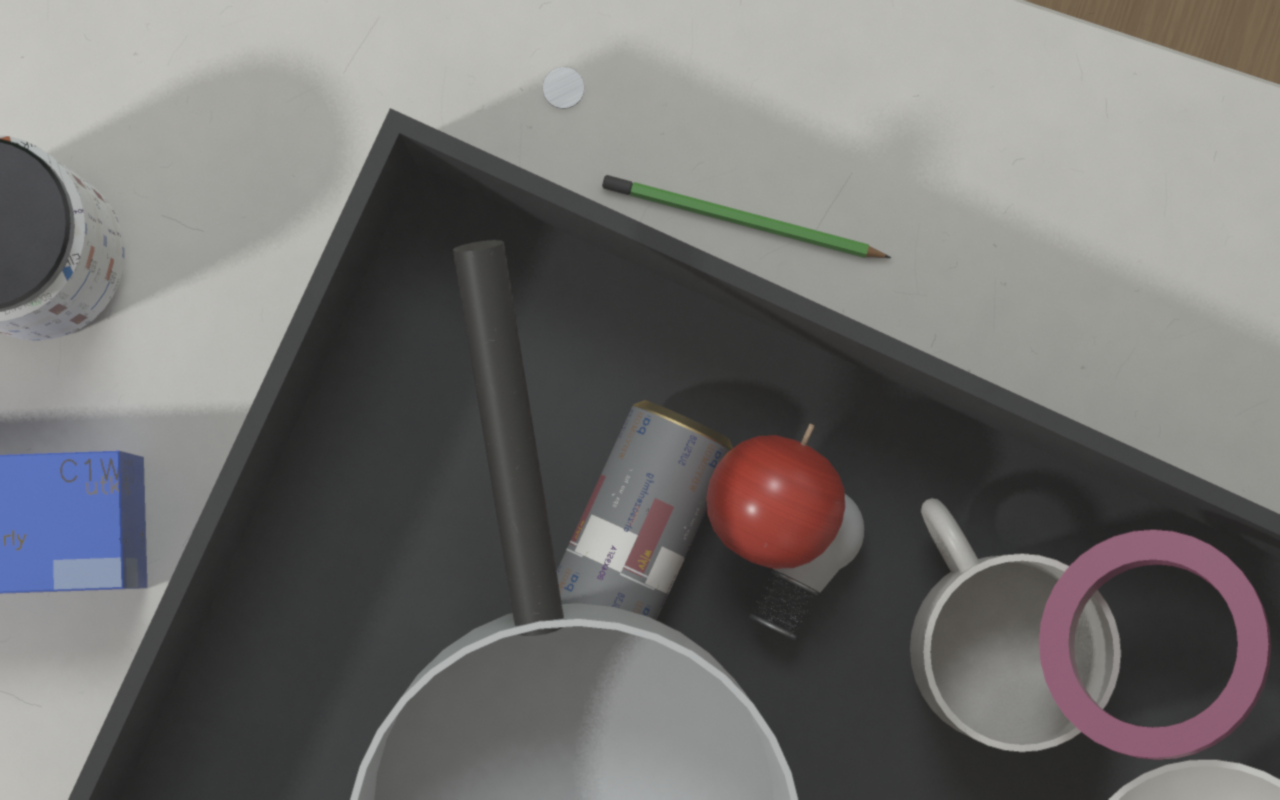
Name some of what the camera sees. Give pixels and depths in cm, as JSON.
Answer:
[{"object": "coin", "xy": [563, 87], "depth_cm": 164.9}, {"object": "can", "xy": [642, 512], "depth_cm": 158.3}]

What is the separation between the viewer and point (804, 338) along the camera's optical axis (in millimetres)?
1622

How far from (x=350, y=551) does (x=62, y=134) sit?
24.9cm

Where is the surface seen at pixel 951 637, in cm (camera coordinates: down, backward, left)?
(11.5, -162.9, -15.1)

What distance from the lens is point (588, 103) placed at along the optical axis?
1650mm

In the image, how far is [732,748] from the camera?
1577mm

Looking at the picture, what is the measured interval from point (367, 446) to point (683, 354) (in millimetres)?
160

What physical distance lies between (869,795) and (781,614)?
102 mm

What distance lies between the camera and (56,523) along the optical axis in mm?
1561

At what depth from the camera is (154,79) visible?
1.651 meters

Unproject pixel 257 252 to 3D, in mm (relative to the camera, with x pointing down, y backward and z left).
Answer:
(-72, -1646, 187)

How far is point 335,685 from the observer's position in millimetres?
1632

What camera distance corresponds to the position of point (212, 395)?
5.389 ft

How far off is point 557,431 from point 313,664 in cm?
16.4

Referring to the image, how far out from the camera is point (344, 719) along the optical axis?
163.1 cm
